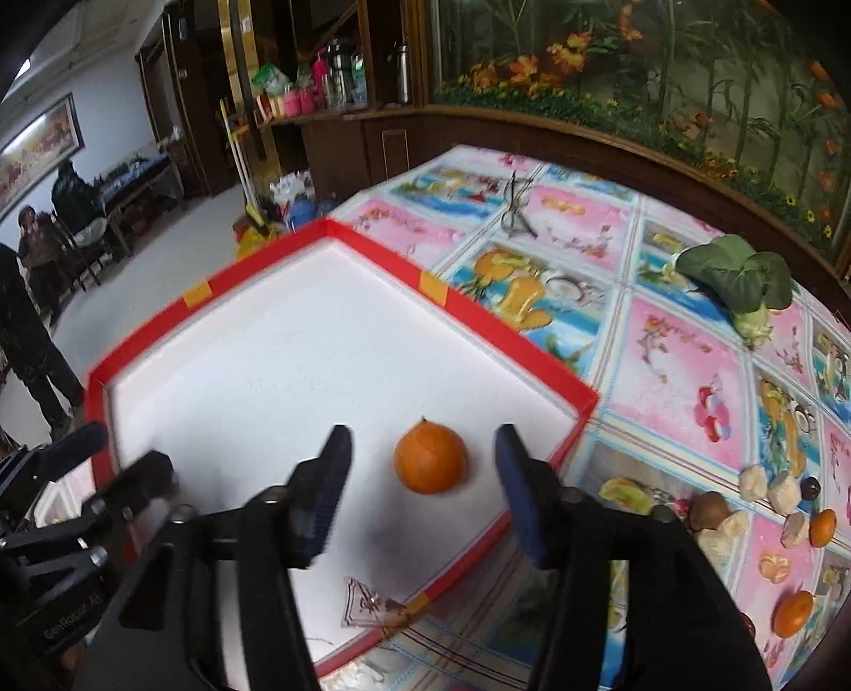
1. How much jaw opening does the orange at (430,459) require?
32 millimetres
2. Depth to the tray, please.
211 millimetres
